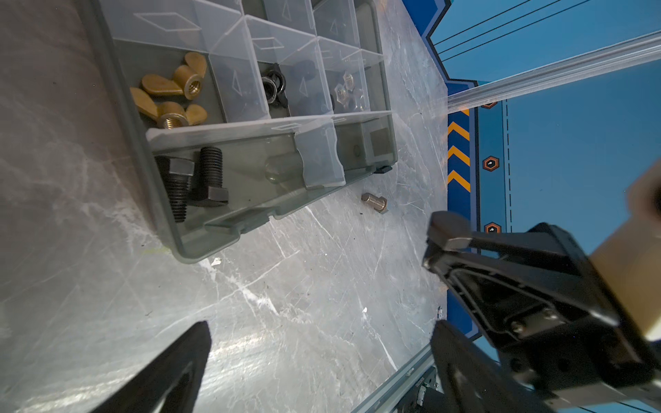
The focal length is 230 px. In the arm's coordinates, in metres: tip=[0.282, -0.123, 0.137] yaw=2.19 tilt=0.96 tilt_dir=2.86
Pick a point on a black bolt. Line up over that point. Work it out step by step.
Black bolt: at (175, 168)
Where the gripper would land: (196, 282)
Gap right in the image: about -0.025 m
Gap up in the image: about 0.075 m
Image right, in the arm's axes = (cos(yaw), sin(yaw)) = (cos(2.19), sin(2.19)) = (-0.580, 0.814)
Image up, in the arm's axes = (-sin(yaw), cos(yaw)) = (-0.814, -0.580)
Move = gap right * image right + gap up * image up = -0.025 * (-0.580, 0.814) + 0.075 * (-0.814, -0.580) = (-0.047, -0.064) m
Goal = tip + move = (0.282, -0.123) + (-0.047, -0.064) = (0.235, -0.187) m
Distance to move = sqrt((-0.047)^2 + (-0.064)^2) = 0.079 m
Lined up already (within 0.02 m)? 0.079 >= 0.02, so no
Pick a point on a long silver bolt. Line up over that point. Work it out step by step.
Long silver bolt: at (375, 201)
Where the gripper would land: (196, 282)
Gap right in the image: about 0.249 m
Gap up in the image: about 0.070 m
Image right, in the arm's axes = (cos(yaw), sin(yaw)) = (cos(2.19), sin(2.19)) = (-0.580, 0.814)
Image up, in the arm's axes = (-sin(yaw), cos(yaw)) = (-0.814, -0.580)
Move = gap right * image right + gap up * image up = 0.249 * (-0.580, 0.814) + 0.070 * (-0.814, -0.580) = (-0.201, 0.162) m
Goal = tip + move = (0.282, -0.123) + (-0.201, 0.162) = (0.081, 0.039) m
Distance to move = sqrt((-0.201)^2 + 0.162^2) = 0.258 m
Lined up already (within 0.02 m)? 0.258 >= 0.02, so no
